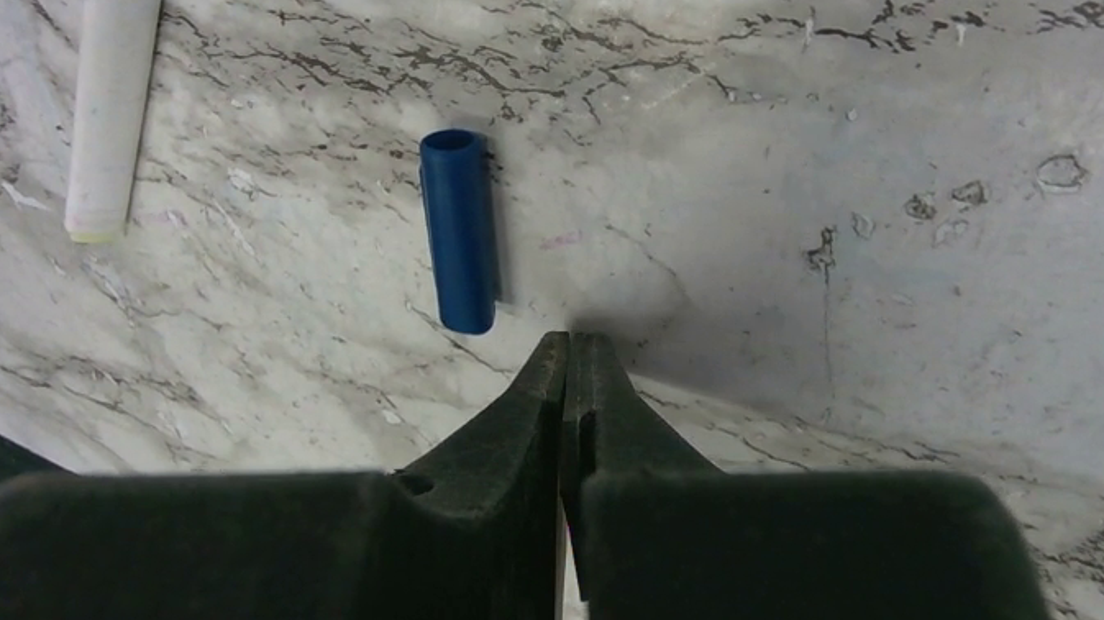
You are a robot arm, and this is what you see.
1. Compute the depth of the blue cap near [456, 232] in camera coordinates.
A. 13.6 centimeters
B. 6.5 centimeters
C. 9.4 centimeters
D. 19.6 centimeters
A
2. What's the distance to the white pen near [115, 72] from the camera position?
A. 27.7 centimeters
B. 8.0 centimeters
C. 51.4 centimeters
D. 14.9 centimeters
D
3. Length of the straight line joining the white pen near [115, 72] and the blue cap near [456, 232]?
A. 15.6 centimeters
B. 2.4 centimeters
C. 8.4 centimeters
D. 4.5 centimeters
C
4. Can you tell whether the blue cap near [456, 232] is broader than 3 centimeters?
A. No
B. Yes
A
